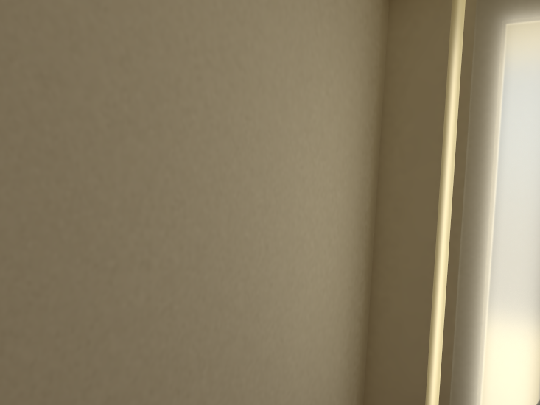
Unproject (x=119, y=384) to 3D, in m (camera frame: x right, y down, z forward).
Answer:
(-0.48, 0.58, 2.07)

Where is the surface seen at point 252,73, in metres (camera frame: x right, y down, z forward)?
(-0.07, -0.50, 2.56)

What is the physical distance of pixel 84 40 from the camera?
1.91 metres

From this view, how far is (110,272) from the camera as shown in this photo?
6.64 ft

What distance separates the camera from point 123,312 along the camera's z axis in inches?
81.6

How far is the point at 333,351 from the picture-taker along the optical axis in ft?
10.5

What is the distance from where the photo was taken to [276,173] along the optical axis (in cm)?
272

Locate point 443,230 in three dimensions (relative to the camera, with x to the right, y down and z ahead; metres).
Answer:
(0.90, 0.14, 3.36)

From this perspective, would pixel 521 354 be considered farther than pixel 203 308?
Yes

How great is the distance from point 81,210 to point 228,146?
702 millimetres

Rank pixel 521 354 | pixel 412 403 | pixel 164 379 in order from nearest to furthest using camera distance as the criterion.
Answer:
1. pixel 164 379
2. pixel 521 354
3. pixel 412 403

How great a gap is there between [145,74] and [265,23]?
0.70m

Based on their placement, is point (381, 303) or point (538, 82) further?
point (381, 303)

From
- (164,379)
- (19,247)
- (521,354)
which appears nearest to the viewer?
(19,247)

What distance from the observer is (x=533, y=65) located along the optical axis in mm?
3033

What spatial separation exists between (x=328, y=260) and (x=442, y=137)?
0.87 meters

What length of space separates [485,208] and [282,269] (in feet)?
3.54

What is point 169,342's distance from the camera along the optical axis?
2.24 meters

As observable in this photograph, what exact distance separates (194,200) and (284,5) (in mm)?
955

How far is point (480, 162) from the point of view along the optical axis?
3.15 m

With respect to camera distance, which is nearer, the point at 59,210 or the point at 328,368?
the point at 59,210

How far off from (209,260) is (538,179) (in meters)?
1.61

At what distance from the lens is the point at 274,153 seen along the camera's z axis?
106 inches
